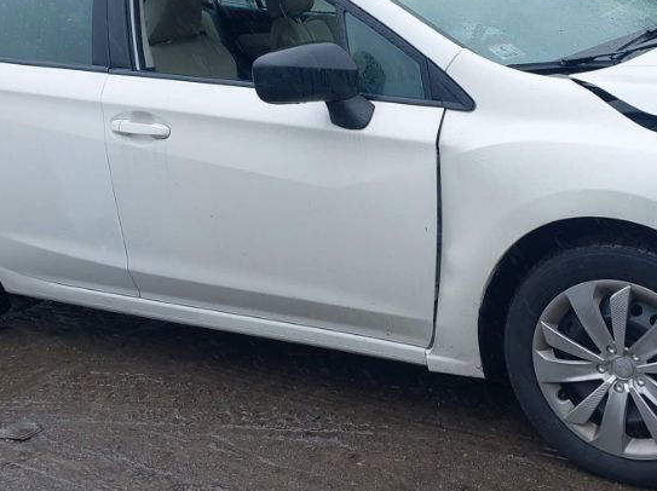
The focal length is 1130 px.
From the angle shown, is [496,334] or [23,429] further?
[23,429]

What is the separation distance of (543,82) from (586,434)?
40.7 inches

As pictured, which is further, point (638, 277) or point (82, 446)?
point (82, 446)

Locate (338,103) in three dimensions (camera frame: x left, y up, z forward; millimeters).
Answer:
(-30, 435, 3444)

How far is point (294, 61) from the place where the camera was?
3335mm

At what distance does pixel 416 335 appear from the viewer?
3.53m

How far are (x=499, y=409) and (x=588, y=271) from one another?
3.02 ft

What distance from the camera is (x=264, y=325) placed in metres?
3.92

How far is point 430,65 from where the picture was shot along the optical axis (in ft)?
11.1

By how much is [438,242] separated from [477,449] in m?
0.71

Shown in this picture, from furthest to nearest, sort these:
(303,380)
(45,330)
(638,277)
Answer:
(45,330), (303,380), (638,277)

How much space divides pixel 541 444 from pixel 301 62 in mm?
1413

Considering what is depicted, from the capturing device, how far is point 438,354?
3.51 metres

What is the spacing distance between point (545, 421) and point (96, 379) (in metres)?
1.94

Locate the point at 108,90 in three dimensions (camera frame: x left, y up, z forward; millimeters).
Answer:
(786, 560, 4111)

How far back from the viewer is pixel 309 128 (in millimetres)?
3573

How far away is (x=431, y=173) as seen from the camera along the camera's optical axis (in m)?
3.34

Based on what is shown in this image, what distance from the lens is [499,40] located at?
3.56 m

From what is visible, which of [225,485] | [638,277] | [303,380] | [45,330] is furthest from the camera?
[45,330]

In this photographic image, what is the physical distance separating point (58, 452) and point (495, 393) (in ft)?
4.93

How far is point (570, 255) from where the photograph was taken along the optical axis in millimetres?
3107

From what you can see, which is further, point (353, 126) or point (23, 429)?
point (23, 429)

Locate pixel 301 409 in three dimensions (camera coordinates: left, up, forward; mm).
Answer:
(90, -575, 4019)
